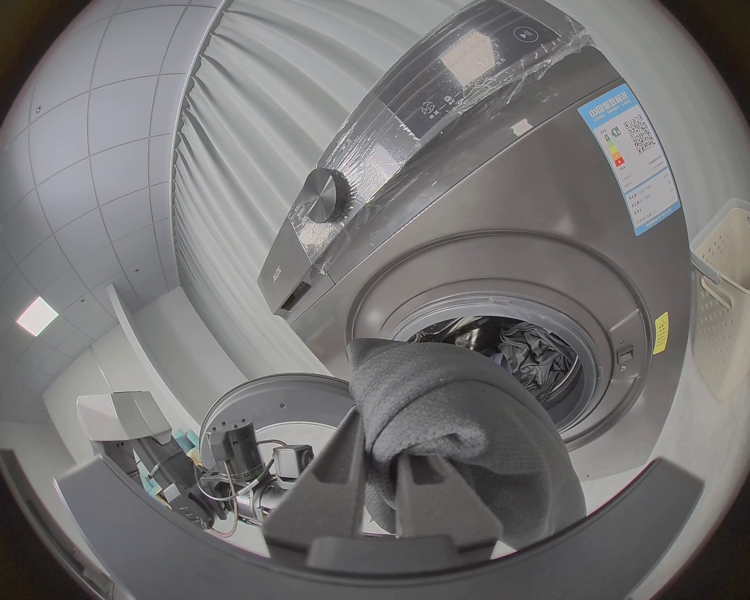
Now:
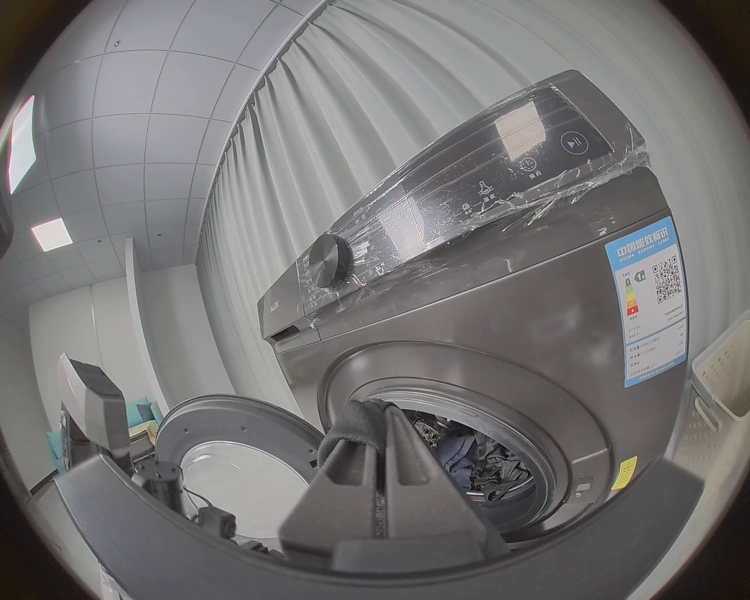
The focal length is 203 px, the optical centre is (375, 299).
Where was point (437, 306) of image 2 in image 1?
[446, 198]
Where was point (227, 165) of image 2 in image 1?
[180, 176]
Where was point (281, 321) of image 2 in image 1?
[288, 283]
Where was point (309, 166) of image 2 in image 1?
[264, 143]
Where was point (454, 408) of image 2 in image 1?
[488, 302]
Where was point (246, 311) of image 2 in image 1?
[245, 309]
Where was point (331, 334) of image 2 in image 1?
[344, 272]
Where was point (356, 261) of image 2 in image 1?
[354, 184]
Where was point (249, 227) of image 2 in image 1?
[222, 226]
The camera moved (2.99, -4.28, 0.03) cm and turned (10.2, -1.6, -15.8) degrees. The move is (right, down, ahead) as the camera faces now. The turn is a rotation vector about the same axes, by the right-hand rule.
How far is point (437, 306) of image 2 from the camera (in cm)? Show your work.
Match in image 1: (446, 198)
Lens distortion: too large to triangulate
Depth by eye ≈ 16.4 cm
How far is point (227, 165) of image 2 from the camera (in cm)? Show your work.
Match in image 1: (180, 176)
Lens distortion: too large to triangulate
Depth by eye ≈ 162.9 cm
